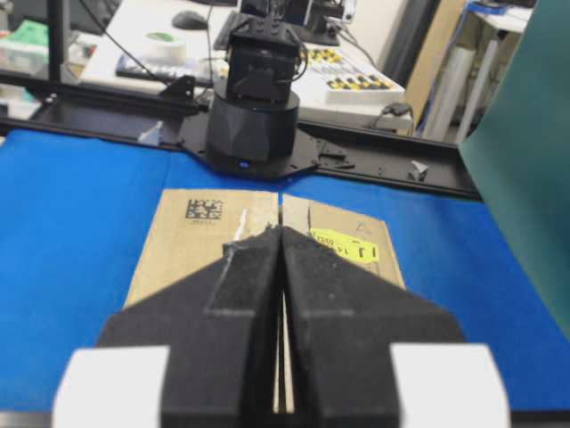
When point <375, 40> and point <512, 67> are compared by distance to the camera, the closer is point <512, 67>.
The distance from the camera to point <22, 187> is 66.2 cm.
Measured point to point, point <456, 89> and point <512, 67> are 200.6 cm apart.
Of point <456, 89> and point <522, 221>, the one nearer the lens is point <522, 221>.
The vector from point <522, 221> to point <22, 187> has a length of 61.2 cm.
